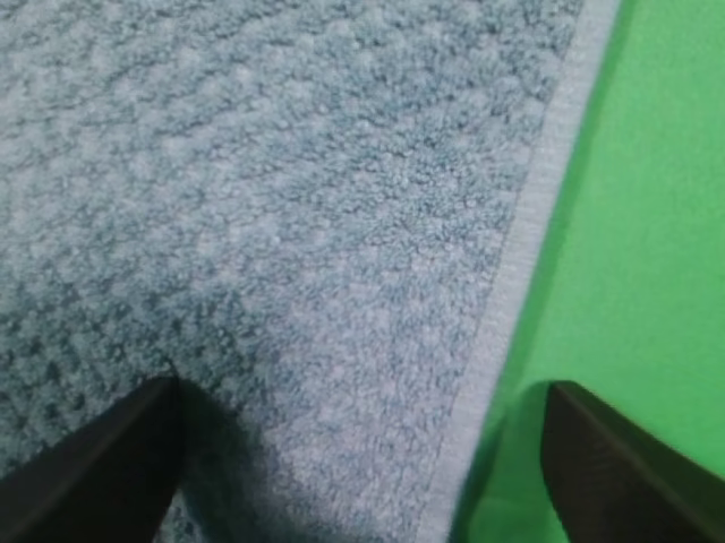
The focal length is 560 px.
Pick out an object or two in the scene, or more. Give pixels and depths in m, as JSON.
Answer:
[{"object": "edging", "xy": [521, 260], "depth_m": 0.118}]

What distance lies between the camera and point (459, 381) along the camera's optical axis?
12.2 centimetres

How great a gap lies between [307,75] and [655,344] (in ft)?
0.306

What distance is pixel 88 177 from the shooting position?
0.119 m

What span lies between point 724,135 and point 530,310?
5.2cm

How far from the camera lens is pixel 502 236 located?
118 millimetres

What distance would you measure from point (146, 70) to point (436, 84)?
59 millimetres

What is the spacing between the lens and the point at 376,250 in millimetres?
119

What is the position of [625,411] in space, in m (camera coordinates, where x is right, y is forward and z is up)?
(0.058, 0.123, -0.034)

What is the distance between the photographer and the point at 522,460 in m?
0.126

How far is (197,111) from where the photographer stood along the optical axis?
0.381 ft

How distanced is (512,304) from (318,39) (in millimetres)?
68

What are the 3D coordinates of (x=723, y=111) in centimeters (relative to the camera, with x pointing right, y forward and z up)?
(7.3, 11.3, 2.9)

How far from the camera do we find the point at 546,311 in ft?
0.397

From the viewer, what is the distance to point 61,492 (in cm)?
7.4
